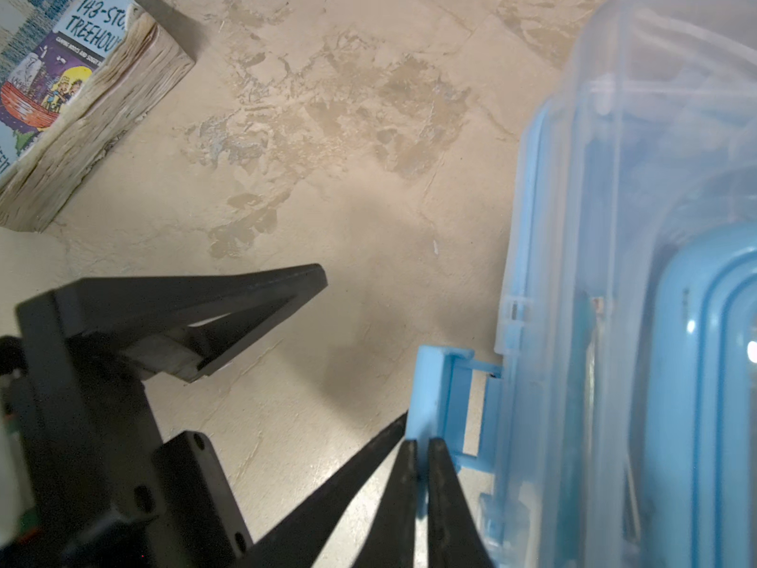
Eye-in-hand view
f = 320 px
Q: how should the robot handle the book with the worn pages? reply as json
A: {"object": "book", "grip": "gentle, across the spine and page edges", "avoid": "bending the cover or tearing loose pages"}
Q: How far would my fingertips travel in a straight line to get to the blue latch at (436, 384)? Round it. Write numbers in words.
A: Two centimetres.
Q: sideways offset the illustrated paperback book at (58, 114) vs gripper
Round it. Write numbers in words.
A: Left by twenty-nine centimetres.
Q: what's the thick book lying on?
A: the worn beige surface
Q: How far must I push the gripper forward so the fingertips line up with the illustrated paperback book at (58, 114)? Round it. Write numbers in words.
A: Twenty-three centimetres.
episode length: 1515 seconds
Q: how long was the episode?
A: the episode was 1515 seconds long.
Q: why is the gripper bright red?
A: it's not red, it's black
